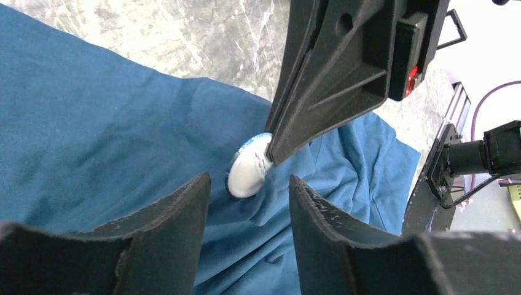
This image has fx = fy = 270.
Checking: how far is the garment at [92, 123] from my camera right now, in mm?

187 mm

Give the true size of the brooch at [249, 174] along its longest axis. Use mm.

41 mm

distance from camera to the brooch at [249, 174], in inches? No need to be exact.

6 in

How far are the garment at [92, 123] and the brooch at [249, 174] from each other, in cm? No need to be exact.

12 cm

